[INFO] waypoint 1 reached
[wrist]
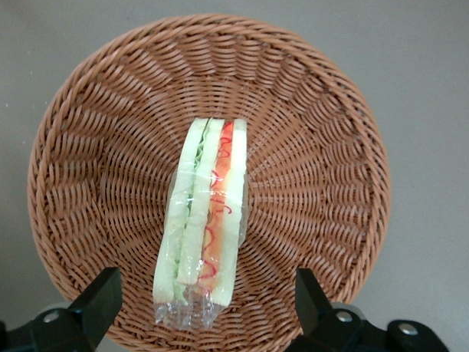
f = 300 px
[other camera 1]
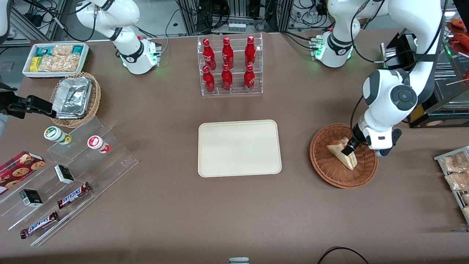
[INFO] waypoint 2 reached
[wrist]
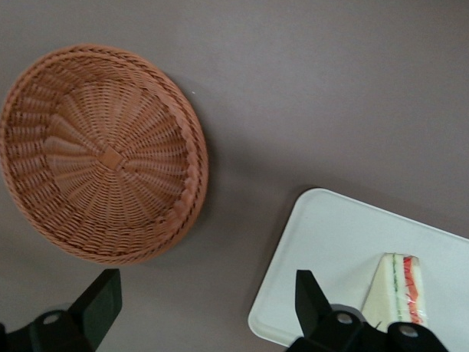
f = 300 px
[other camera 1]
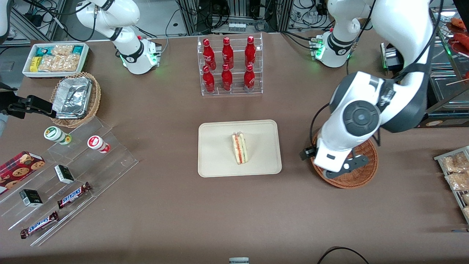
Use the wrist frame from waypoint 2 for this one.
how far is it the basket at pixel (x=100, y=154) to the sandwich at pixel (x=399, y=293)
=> 46.3 centimeters
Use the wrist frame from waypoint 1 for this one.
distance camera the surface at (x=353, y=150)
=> 25.0 centimeters
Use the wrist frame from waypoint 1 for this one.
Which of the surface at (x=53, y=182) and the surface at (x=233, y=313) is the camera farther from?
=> the surface at (x=233, y=313)
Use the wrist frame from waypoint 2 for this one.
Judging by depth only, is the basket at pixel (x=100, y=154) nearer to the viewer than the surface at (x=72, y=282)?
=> yes
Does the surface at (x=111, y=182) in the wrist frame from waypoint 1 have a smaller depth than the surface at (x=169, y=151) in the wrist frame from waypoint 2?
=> yes
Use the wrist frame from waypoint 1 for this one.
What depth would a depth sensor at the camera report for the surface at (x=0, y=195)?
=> 28.7 centimeters
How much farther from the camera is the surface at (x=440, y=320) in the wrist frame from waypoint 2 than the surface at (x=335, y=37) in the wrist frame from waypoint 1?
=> 16.6 centimeters
